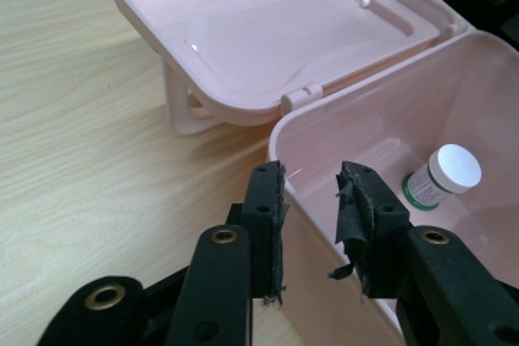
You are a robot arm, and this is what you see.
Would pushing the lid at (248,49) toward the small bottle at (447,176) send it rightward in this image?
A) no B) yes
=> B)
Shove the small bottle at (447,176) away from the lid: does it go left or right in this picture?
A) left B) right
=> B)
